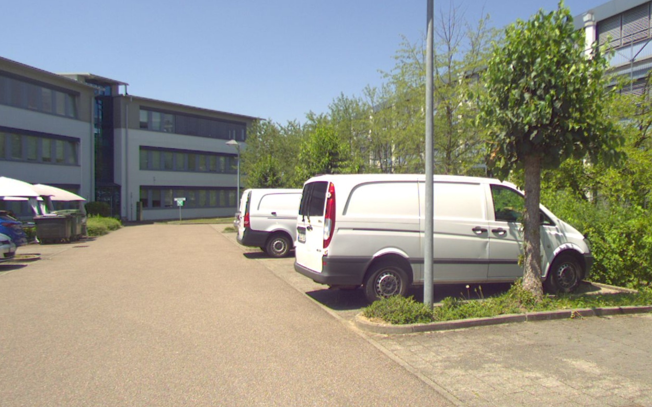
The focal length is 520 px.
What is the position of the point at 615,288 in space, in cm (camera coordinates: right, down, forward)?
(493, 140, 861)

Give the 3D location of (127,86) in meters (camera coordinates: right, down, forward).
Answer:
(-15.73, -9.05, 42.49)

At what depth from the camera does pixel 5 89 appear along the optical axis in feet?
105

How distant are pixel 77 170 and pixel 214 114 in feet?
49.6

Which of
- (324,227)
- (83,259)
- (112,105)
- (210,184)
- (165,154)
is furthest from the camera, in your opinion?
(210,184)

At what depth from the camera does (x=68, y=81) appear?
35914 mm

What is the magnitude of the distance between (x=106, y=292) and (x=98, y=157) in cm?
3539

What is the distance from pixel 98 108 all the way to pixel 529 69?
40.7 metres

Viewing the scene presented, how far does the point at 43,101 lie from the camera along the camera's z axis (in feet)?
115

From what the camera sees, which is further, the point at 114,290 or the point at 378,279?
the point at 114,290

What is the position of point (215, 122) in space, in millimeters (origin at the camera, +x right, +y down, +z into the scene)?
(-10491, -7497, 50227)

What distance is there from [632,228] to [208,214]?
44031 mm

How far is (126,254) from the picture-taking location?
54.9 feet

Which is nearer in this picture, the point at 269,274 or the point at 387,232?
the point at 387,232

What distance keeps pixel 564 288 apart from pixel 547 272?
1.74 meters

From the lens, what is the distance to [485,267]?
775 cm

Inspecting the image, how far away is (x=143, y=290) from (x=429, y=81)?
6.22m

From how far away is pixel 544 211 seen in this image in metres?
6.76

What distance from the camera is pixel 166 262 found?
1411 cm

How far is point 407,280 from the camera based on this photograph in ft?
24.1

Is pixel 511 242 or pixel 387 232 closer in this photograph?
pixel 387 232

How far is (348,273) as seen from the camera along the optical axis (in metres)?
7.05

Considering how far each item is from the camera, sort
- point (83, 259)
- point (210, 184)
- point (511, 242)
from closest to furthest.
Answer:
point (511, 242) < point (83, 259) < point (210, 184)
